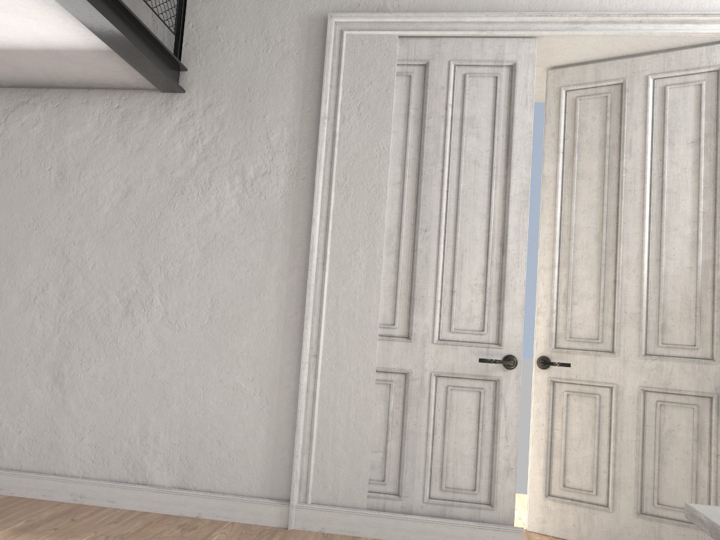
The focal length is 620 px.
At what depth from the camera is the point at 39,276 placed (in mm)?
3773

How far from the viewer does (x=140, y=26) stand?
322cm

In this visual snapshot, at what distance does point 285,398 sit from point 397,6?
2.35m

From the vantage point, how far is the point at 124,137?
3.79 meters

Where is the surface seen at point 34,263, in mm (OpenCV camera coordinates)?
(-1979, -73, 3786)

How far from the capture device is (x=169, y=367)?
361cm

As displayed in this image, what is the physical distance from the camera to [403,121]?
360 centimetres

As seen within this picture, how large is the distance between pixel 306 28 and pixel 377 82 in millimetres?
552

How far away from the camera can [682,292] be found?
11.1 ft

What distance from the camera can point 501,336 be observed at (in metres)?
3.40

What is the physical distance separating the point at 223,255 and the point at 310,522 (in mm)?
1564

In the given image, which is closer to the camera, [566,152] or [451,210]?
[451,210]

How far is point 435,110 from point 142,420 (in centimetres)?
245

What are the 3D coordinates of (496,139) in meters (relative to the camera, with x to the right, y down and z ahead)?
(0.77, -0.76, 3.51)

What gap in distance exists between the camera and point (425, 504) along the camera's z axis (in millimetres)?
3359

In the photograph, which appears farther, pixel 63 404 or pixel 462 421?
pixel 63 404

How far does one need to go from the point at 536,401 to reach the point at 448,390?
645 mm

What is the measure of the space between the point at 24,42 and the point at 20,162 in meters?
0.89

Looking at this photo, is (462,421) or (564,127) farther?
(564,127)

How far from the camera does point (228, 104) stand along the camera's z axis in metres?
3.72

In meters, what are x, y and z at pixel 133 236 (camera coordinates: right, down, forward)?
(-1.35, -0.23, 3.72)
